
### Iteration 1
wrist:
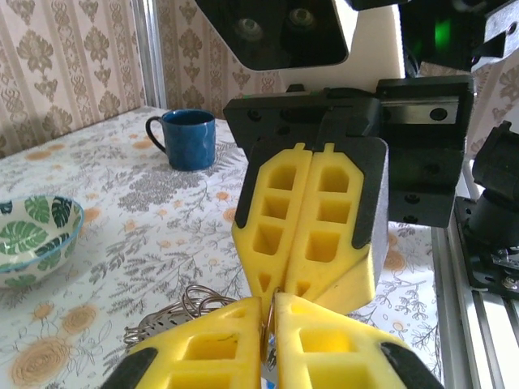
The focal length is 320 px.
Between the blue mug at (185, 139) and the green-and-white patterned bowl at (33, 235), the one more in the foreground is the green-and-white patterned bowl.
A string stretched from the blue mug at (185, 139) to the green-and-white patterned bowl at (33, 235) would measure 243 mm.

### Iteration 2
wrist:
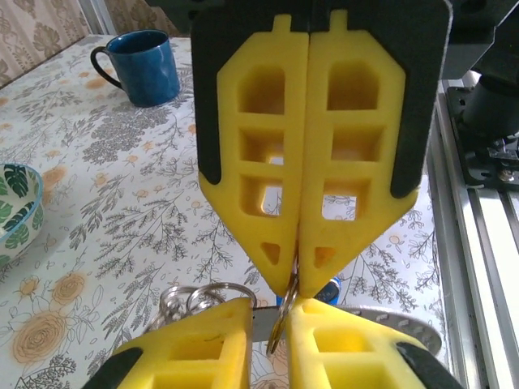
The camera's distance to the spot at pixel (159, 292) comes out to 272 mm.

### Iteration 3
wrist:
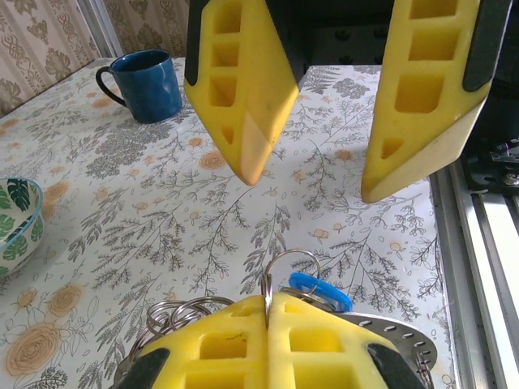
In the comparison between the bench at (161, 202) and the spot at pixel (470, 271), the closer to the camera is the spot at pixel (470, 271).
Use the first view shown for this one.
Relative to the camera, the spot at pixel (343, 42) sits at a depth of 100 mm.
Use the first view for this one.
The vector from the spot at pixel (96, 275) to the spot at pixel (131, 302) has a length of 58 mm.

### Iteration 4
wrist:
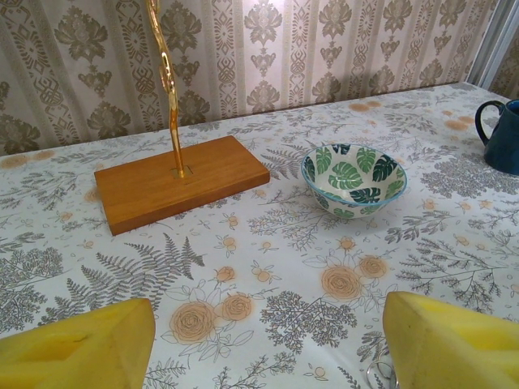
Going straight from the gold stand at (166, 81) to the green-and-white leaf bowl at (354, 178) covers 262 mm.
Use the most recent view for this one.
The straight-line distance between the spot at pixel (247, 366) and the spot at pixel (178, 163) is 265 mm.
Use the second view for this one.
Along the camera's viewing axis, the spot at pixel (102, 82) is 556 mm out.

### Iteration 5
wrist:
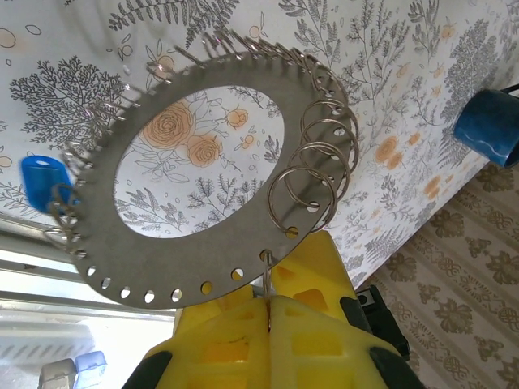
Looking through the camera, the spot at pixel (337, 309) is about 112 mm away.
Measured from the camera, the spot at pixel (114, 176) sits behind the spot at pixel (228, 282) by 113 mm.
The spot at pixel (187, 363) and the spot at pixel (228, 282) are 53 mm apart.
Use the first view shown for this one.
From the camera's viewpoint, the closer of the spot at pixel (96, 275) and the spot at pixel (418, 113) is the spot at pixel (418, 113).
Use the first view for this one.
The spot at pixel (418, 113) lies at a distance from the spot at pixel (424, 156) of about 18 mm.
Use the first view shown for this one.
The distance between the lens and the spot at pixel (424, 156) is 129 mm.
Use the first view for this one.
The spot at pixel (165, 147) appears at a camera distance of 543 mm.
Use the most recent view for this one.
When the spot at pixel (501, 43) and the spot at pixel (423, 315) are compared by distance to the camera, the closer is the spot at pixel (501, 43).
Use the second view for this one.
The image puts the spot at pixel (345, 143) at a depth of 75 mm.
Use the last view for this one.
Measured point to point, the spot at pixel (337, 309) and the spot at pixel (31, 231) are 231 mm apart.
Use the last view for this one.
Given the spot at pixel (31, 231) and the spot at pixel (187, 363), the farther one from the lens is the spot at pixel (31, 231).
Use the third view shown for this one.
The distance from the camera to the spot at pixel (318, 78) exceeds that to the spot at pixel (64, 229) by 210 mm.
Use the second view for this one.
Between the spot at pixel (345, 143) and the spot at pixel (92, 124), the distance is 482 mm.
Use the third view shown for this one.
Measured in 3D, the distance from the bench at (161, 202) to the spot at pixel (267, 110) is 272 mm.
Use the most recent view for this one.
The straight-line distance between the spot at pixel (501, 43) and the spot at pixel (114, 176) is 485 mm.
